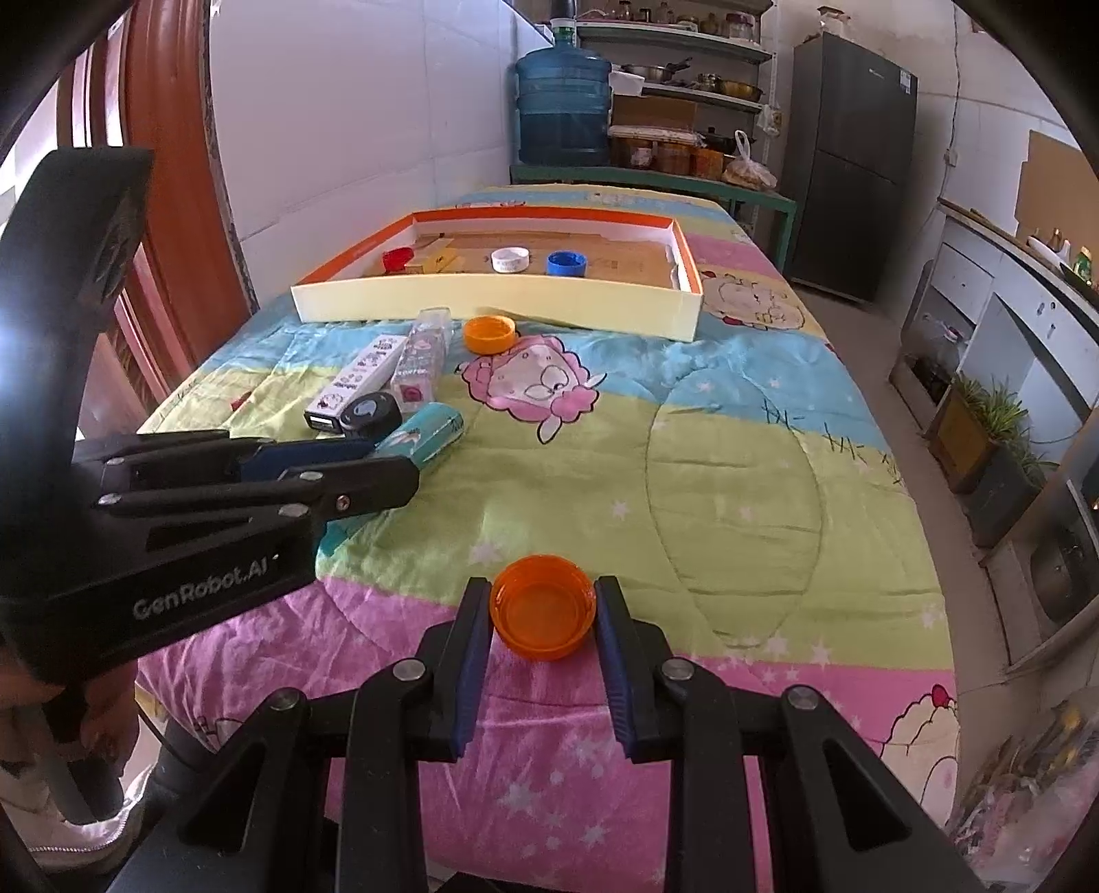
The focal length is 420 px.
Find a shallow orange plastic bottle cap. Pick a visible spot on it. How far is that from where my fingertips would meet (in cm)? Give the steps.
Where the fingertips would meet: at (548, 596), depth ≈ 12.9 cm
Shallow orange plastic bottle cap: at (542, 605), depth ≈ 11.7 cm
Ahead = object depth - fingertip depth = 11.7 - 12.9 = -1.2 cm
Right of the fingertips ≈ -0.2 cm
Down from the fingertips ≈ -0.1 cm
Total distance = √(ahead² + right² + down²) = √((-1.2)² + (-0.2)² + (-0.1)²) = 1.2 cm
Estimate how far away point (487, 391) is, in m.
0.211
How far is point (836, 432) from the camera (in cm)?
19.0
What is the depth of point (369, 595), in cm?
13.5
